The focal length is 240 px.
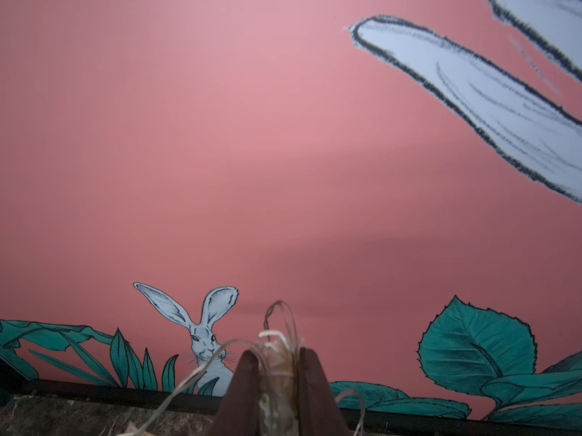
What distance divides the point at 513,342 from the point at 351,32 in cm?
42.4

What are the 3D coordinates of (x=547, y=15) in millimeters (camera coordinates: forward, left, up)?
(193, -184, 136)

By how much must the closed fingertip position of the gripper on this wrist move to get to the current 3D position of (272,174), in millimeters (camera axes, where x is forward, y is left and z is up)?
(172, 15, 97)

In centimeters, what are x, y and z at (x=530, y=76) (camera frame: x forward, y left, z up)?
(21.1, -19.0, 10.5)

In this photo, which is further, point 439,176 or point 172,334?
point 172,334

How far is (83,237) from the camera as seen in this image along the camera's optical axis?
0.32 m

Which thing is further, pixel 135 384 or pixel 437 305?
pixel 135 384

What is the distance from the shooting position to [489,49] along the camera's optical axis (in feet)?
0.67

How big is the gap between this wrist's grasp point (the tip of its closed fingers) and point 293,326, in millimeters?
289

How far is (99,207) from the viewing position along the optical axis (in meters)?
0.30

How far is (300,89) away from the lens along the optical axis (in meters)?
0.23

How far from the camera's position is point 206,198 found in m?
0.28

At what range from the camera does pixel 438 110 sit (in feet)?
0.75

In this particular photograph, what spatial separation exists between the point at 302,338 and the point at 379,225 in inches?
8.59

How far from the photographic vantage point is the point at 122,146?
0.848 feet

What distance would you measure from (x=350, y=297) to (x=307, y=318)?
75mm

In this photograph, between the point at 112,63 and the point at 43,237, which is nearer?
the point at 112,63

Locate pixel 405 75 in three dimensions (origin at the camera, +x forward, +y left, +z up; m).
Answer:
(0.216, -0.096, 0.112)

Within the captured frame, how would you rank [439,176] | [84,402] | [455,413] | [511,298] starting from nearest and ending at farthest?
1. [439,176]
2. [511,298]
3. [455,413]
4. [84,402]

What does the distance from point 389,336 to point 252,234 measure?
0.834ft

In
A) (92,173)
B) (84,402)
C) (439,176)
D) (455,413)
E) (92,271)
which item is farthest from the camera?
(84,402)

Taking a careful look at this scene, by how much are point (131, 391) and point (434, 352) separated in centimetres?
62.0

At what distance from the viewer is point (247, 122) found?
0.792 ft

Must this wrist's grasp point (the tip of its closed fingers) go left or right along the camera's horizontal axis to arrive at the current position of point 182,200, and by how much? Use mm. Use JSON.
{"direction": "left", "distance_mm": 125}

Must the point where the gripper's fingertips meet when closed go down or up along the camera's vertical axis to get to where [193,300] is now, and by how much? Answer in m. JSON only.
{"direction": "down", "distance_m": 0.068}

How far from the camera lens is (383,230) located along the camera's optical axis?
0.29m

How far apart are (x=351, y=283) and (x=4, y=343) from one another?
0.73 metres
